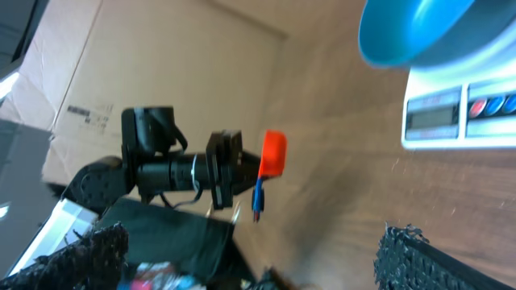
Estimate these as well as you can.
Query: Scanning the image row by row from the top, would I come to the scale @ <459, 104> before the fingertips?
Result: Yes.
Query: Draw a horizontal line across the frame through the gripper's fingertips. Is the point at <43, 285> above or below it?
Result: In the frame, the point at <43, 285> is below the gripper's fingertips.
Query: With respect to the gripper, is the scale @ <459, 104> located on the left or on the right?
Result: Right, that's it.
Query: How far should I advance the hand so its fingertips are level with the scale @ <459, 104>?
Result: Still 19.3 cm.
